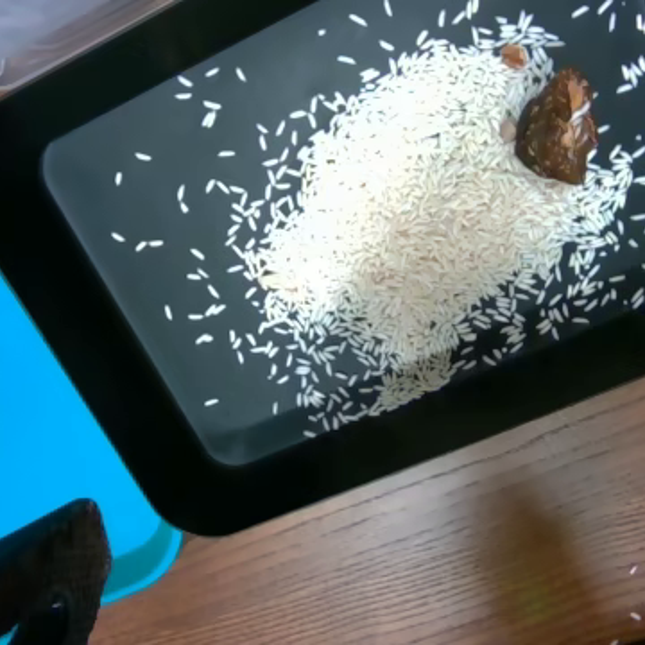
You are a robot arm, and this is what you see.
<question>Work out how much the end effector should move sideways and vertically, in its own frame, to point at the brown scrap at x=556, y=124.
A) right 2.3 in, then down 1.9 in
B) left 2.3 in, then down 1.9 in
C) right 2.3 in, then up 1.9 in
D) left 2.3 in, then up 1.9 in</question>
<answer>C) right 2.3 in, then up 1.9 in</answer>
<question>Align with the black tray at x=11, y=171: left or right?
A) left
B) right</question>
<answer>A) left</answer>
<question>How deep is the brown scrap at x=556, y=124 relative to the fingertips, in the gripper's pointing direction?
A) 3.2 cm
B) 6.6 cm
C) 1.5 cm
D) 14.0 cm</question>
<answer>D) 14.0 cm</answer>
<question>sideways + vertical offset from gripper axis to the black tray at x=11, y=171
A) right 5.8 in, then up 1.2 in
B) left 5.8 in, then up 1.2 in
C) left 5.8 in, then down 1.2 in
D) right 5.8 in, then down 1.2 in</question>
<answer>B) left 5.8 in, then up 1.2 in</answer>
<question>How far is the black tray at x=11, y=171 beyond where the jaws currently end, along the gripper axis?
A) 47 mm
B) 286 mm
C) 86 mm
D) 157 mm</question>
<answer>D) 157 mm</answer>
